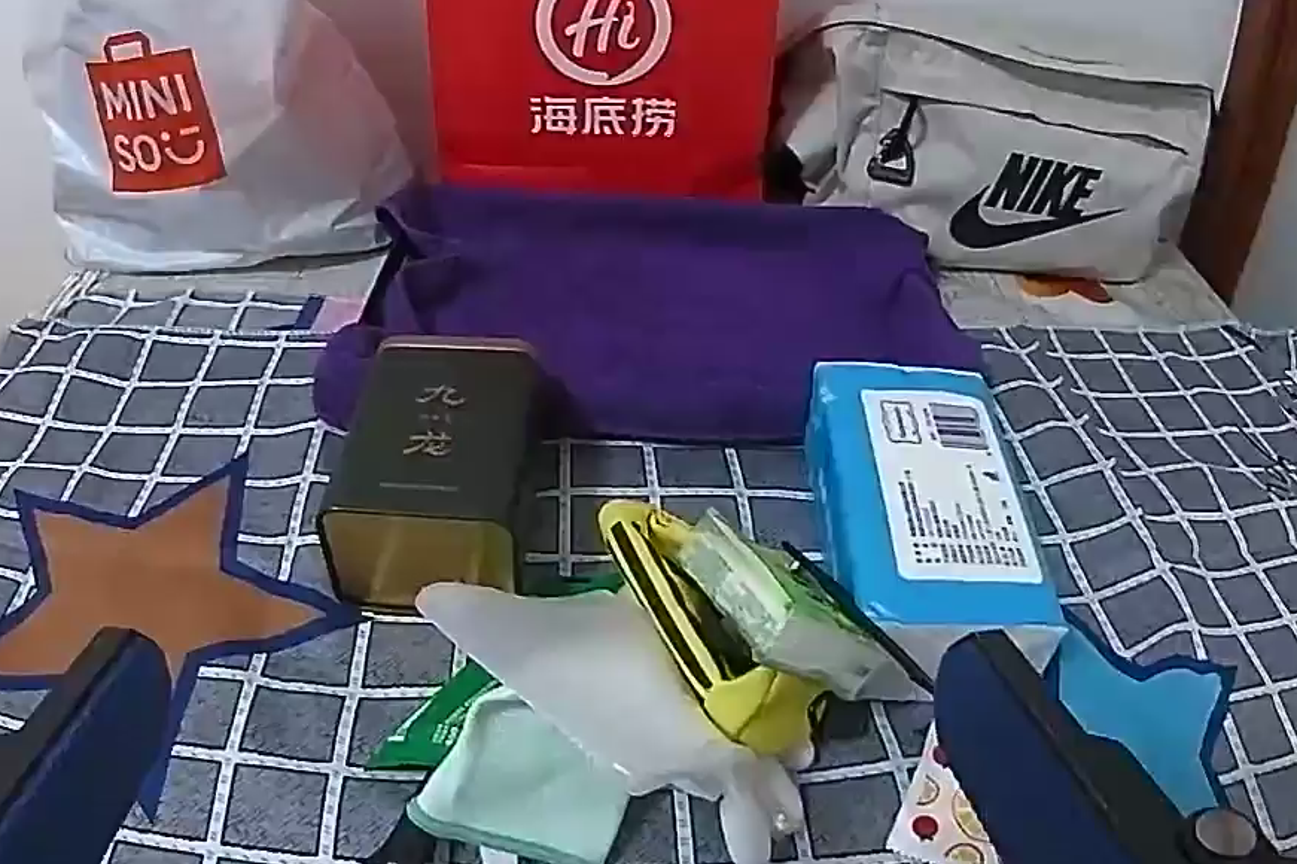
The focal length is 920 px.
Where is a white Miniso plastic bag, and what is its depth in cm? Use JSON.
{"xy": [169, 43], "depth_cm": 47.3}
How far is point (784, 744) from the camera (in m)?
0.30
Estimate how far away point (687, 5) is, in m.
0.54
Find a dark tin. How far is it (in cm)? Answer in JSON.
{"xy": [437, 468], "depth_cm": 36.6}
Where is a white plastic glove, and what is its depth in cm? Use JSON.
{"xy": [599, 684], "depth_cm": 27.5}
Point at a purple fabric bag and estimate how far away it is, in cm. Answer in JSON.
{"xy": [658, 297], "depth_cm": 57.6}
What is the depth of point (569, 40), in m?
0.56
